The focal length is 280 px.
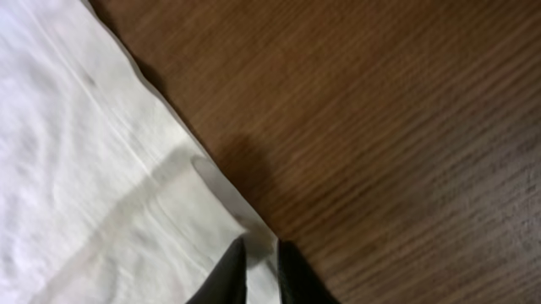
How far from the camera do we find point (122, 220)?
119 mm

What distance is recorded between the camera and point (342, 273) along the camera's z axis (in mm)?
105

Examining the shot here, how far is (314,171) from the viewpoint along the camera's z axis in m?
0.10

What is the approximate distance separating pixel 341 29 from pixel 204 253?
10.3 cm

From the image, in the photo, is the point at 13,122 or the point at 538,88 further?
the point at 13,122

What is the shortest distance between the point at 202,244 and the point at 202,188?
0.02m

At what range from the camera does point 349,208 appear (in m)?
0.10

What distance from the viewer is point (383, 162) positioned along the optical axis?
0.10 m

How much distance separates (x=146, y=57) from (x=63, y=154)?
59mm

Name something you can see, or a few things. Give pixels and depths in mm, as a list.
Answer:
- white shirt (84, 169): 121 mm

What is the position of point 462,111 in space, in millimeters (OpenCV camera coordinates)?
(68, -14, 95)

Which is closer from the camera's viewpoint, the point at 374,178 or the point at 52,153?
the point at 374,178

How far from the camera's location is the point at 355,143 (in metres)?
0.10

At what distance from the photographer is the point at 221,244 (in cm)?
11.2

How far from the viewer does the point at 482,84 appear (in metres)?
0.09

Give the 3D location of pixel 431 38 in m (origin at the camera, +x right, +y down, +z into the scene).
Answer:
(0.057, -0.039, 0.095)
